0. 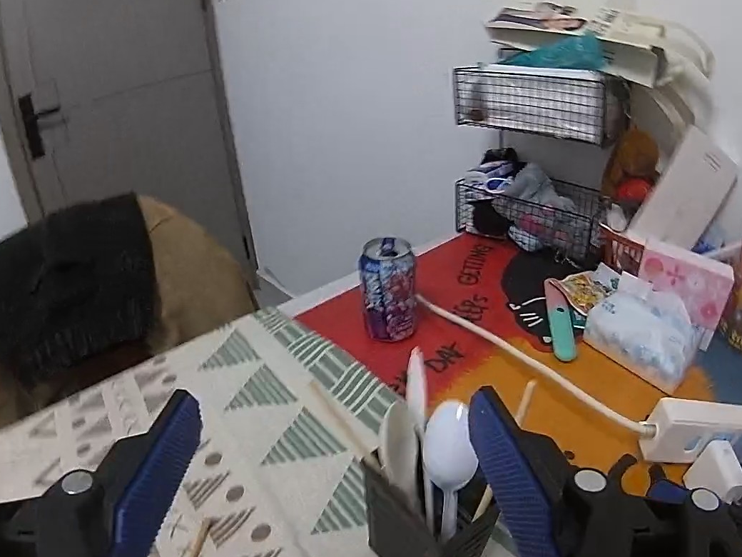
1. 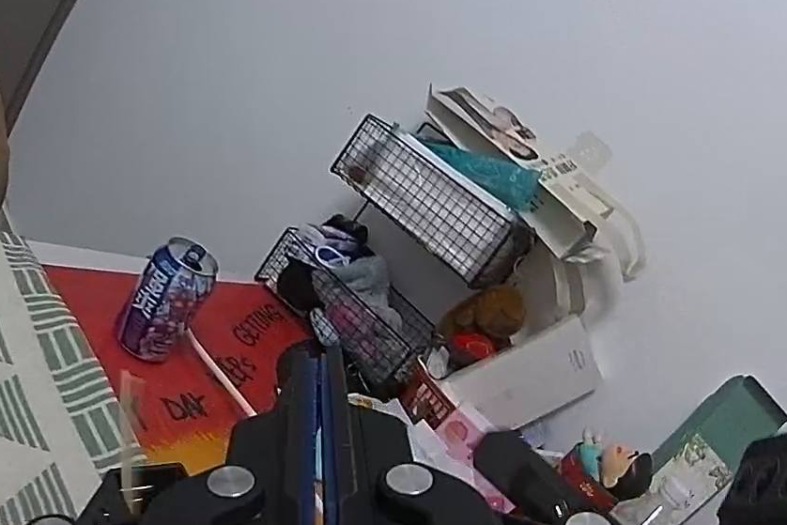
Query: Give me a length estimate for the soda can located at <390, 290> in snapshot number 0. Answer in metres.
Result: 0.12
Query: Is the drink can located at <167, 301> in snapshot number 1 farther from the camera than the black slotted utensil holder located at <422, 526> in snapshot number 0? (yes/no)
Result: Yes
